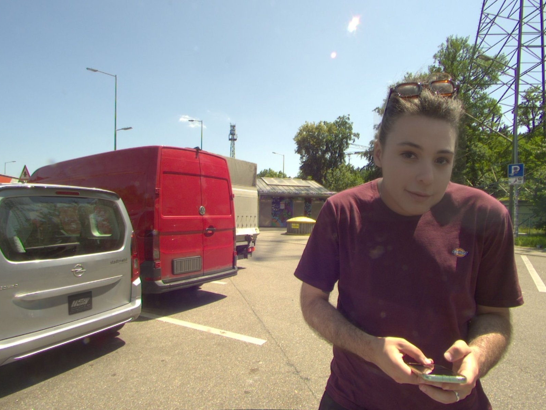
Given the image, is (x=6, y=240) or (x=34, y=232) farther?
(x=34, y=232)

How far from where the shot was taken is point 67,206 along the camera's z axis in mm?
3130

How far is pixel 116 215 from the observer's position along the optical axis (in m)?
3.75

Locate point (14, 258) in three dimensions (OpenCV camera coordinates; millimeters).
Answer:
(-2231, 428, 2660)

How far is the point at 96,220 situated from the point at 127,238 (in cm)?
48

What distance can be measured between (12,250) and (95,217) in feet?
2.98

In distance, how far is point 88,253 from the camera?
3.29m

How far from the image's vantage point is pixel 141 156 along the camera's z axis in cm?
506

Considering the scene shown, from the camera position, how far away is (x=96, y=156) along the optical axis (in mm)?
5782

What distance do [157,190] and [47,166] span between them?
12.4 feet

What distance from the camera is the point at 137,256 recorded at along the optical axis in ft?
12.8

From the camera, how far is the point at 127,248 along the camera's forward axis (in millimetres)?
3772

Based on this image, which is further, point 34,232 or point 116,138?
point 116,138

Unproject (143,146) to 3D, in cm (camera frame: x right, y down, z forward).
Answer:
(-209, -86, 499)

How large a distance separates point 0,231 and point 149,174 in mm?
2376

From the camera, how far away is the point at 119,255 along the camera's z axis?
3631 millimetres

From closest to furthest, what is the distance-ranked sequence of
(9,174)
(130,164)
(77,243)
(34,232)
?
(34,232) → (77,243) → (130,164) → (9,174)

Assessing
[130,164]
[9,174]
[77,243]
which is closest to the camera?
[77,243]

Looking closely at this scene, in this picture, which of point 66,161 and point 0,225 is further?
point 66,161

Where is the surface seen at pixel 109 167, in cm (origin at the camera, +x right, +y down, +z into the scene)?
(-288, -60, 547)

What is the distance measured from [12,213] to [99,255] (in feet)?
2.78

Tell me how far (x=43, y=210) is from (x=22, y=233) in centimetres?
31

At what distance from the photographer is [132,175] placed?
5131 millimetres
